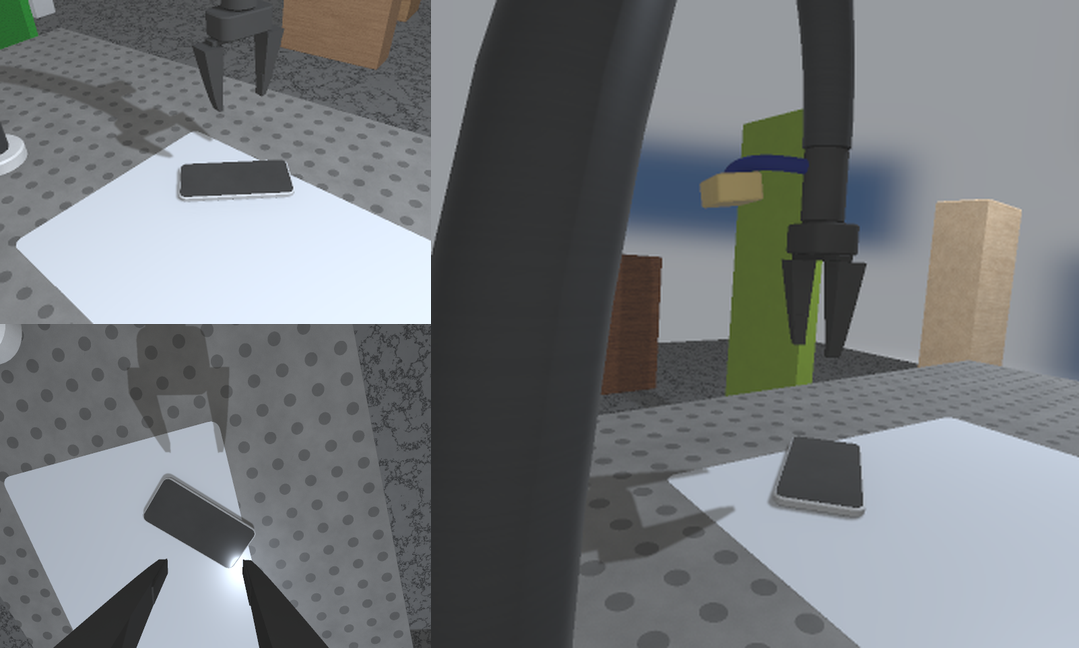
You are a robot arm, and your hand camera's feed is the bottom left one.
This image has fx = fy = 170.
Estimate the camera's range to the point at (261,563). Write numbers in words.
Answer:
Two hundred seventy-three millimetres
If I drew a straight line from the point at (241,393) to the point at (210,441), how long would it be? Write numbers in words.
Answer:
Seventy-six millimetres
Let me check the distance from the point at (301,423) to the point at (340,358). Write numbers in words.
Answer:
Ninety-two millimetres
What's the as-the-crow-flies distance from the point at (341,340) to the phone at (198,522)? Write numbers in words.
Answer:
Three hundred five millimetres
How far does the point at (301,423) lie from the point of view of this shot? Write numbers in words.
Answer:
Two hundred thirty-six millimetres
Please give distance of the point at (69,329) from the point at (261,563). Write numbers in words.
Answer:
Four hundred twenty-one millimetres
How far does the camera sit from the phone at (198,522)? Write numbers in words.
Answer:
Two hundred fifty-three millimetres
